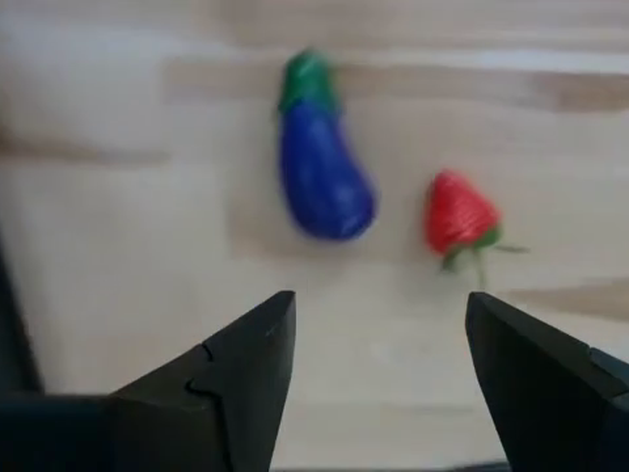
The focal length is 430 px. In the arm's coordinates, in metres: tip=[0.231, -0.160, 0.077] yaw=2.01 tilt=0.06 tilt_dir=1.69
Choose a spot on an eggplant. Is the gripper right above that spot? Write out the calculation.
Eggplant: at (329, 194)
Spot straight below the gripper: (368, 227)
Offset right in the image ≈ -0.016 m
Offset up in the image ≈ 0.015 m
Image right, in the arm's axes = (cos(yaw), sin(yaw)) = (cos(2.01), sin(2.01)) = (-0.425, 0.905)
Image up, in the arm's axes = (-sin(yaw), cos(yaw)) = (-0.905, -0.425)
Move = offset right * image right + offset up * image up = -0.016 * (-0.425, 0.905) + 0.015 * (-0.905, -0.425) = (-0.007, -0.021) m
New position = tip + move = (0.231, -0.160) + (-0.007, -0.021) = (0.224, -0.181) m
Distance to move = sqrt((-0.007)^2 + (-0.021)^2) = 0.022 m
Lined up (within 0.02 m)? 0.022 >= 0.02, so no
